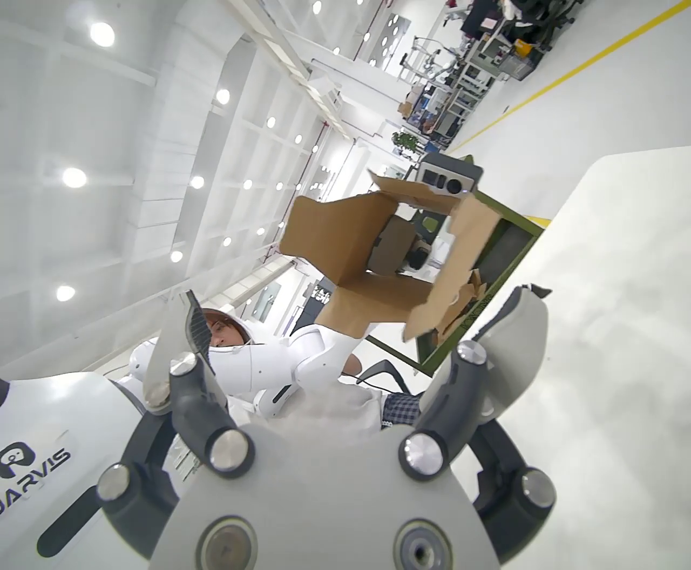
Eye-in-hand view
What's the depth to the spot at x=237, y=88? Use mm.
4008 mm.
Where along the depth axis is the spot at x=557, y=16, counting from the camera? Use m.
2.085 m.
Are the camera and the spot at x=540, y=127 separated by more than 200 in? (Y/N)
N.
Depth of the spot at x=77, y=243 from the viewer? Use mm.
3212 mm.
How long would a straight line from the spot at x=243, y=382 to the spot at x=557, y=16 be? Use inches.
152.1 in.
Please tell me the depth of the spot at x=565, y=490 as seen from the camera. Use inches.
9.7 in.
